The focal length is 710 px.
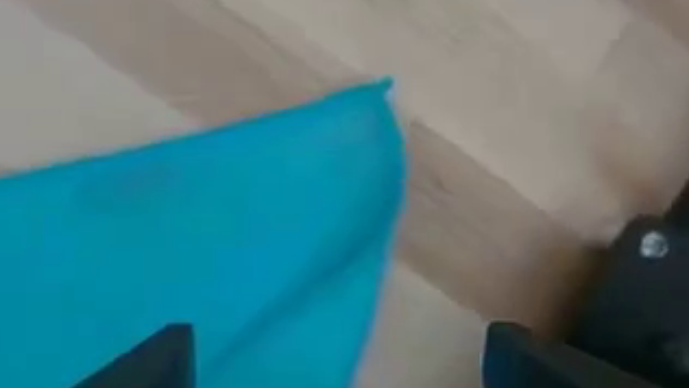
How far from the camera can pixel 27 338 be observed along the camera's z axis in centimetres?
21.3

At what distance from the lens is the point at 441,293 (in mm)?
248

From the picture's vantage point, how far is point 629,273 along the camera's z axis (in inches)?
9.27

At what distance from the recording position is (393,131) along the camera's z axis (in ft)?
0.780

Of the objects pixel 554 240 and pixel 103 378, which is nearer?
pixel 103 378

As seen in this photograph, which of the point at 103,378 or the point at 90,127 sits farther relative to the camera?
the point at 90,127

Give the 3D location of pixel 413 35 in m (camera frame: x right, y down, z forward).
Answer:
(0.022, -0.051, 0.237)

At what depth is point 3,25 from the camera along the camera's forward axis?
20.5 centimetres

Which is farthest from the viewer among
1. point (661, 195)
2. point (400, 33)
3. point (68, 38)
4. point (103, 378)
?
point (661, 195)

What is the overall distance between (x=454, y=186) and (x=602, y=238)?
6.0cm

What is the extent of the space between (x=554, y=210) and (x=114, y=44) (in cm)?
15.8

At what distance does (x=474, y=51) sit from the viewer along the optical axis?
0.243 meters

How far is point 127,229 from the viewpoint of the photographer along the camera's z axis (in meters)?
0.218

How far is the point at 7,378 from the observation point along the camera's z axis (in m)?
0.212

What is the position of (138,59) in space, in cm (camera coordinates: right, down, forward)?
(-6.4, -4.1, 21.6)

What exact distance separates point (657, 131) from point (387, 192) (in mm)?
101

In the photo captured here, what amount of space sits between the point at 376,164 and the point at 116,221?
0.086 m

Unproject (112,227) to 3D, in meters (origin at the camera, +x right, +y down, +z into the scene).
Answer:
(-0.073, 0.011, 0.216)

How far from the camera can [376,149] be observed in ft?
0.777

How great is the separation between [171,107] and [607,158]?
15.2cm

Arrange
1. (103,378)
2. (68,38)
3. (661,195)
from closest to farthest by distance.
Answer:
(103,378), (68,38), (661,195)

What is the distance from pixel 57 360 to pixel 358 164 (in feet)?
0.380

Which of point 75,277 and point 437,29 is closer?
point 75,277
